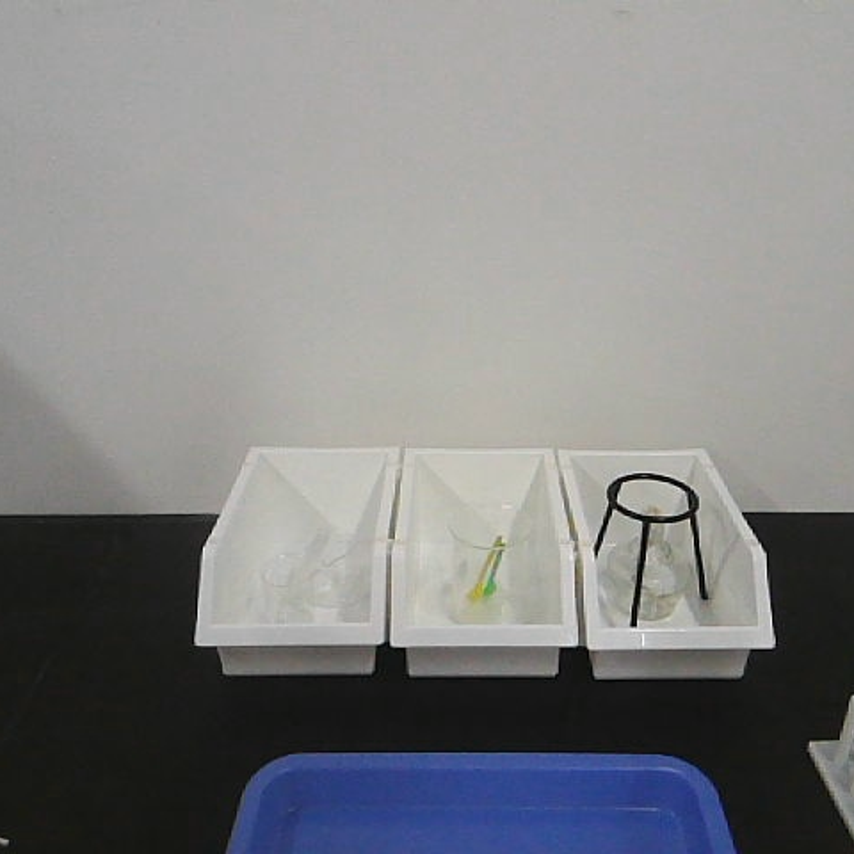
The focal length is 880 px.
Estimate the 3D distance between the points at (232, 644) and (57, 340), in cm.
41.2
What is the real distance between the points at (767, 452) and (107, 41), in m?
0.79
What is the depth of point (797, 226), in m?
0.88
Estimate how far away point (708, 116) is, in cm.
83.4
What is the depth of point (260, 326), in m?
0.91
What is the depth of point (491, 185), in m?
0.85
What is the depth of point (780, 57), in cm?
81.0
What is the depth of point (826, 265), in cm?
89.4
